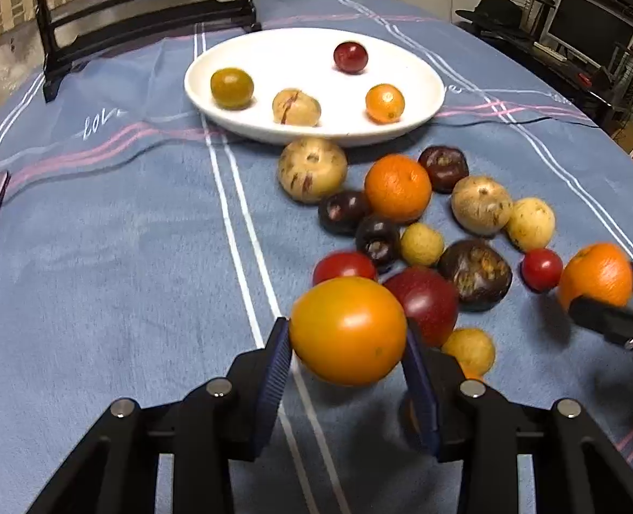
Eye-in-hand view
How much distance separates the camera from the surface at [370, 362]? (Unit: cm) 9.6 cm.
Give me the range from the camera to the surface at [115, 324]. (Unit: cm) 16.0 cm.
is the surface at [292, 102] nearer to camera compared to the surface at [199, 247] No.
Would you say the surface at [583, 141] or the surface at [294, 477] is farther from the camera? The surface at [583, 141].
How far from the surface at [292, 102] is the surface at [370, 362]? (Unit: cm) 20.4 cm.
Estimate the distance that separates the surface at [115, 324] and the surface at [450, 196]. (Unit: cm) 24.0 cm.
